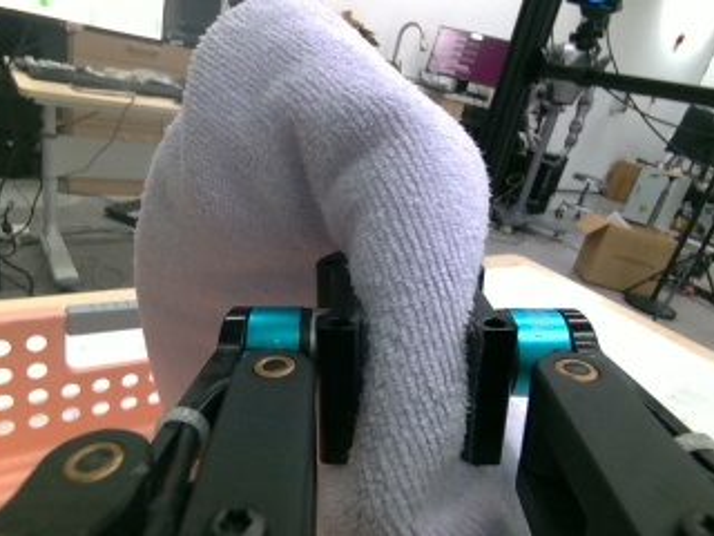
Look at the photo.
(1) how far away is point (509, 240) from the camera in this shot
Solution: Point (509, 240) sits about 3302 mm away.
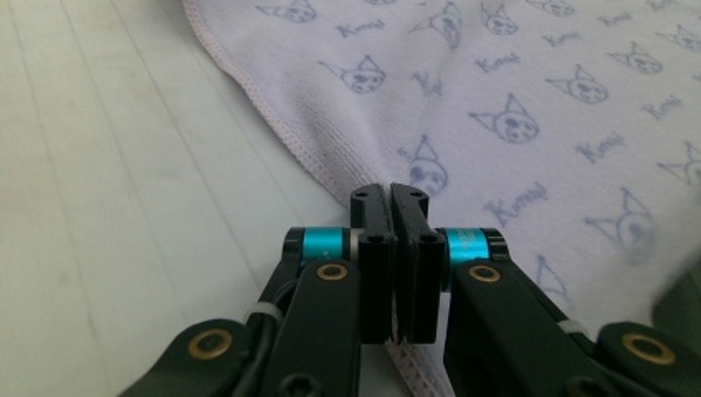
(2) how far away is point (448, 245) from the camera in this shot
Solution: Point (448, 245) sits about 83 mm away.
